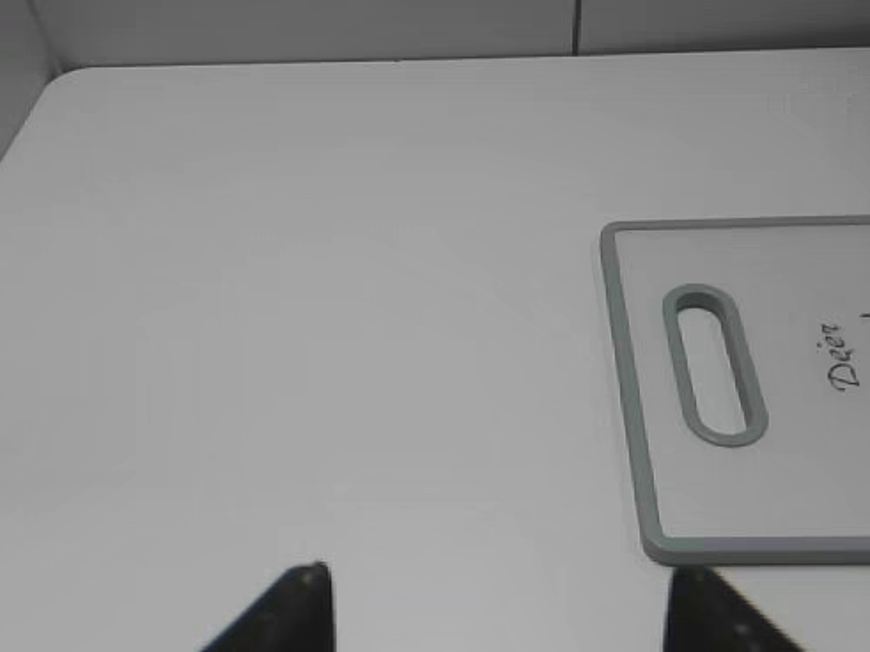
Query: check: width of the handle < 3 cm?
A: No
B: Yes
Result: A
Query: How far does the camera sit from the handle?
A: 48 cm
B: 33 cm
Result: A
